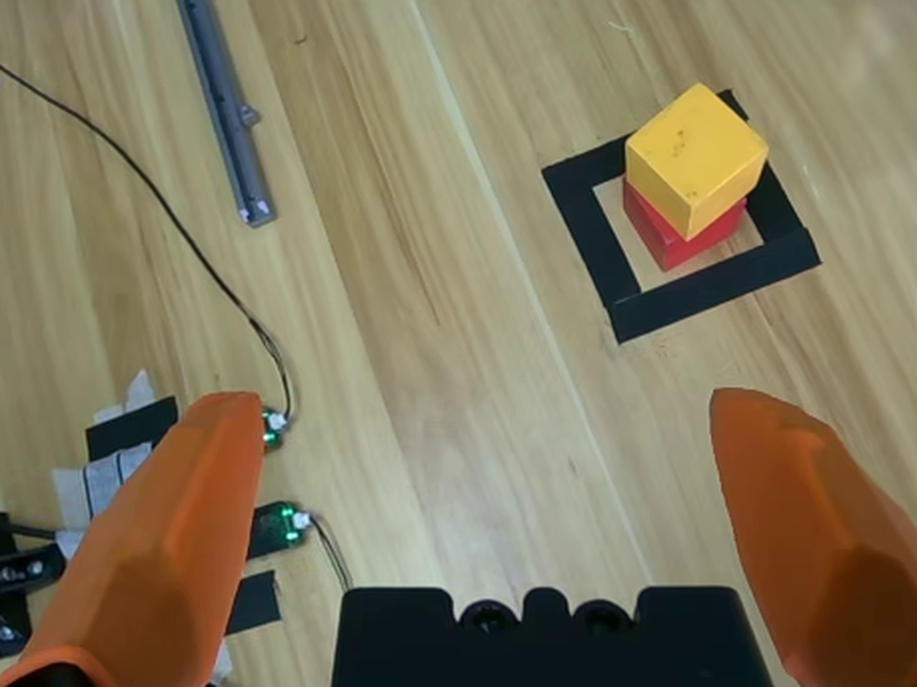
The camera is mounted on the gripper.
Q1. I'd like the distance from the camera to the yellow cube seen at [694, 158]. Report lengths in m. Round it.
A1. Roughly 0.31 m.

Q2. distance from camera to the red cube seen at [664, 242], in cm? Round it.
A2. Somewhere near 35 cm.

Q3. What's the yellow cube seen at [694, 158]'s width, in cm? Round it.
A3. Close to 5 cm.

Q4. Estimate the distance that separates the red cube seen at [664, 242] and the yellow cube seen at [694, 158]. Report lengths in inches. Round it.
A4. I'd say 2 in.

